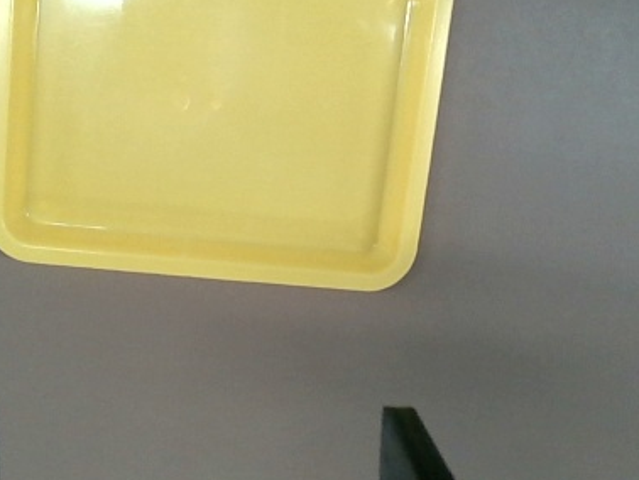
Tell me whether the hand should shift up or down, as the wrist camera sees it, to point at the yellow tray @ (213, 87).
Up
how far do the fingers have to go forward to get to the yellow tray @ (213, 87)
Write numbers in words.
Thirty-six centimetres
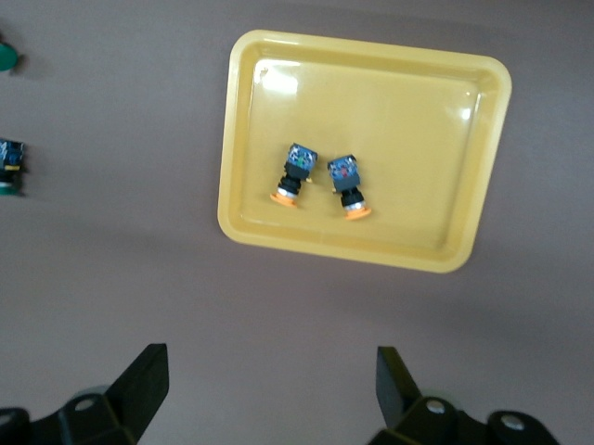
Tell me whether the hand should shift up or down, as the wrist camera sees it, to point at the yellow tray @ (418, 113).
Up
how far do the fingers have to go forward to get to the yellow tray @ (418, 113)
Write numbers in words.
Thirty-one centimetres
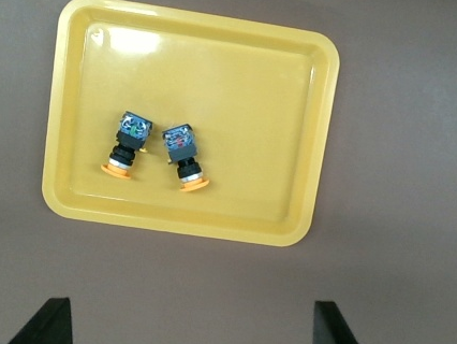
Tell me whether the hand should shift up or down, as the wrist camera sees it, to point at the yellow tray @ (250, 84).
Up
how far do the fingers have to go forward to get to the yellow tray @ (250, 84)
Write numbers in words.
Thirty-seven centimetres
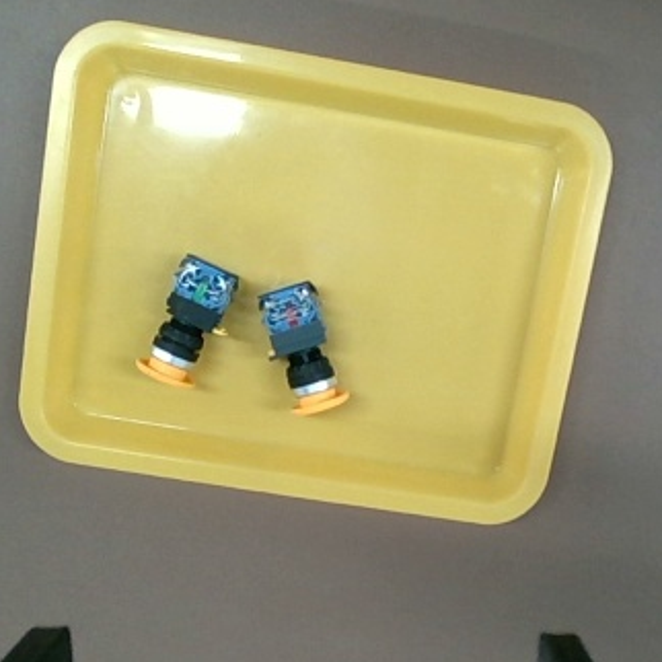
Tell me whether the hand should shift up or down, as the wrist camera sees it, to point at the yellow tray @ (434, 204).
Up
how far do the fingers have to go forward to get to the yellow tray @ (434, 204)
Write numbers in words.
Thirty-six centimetres
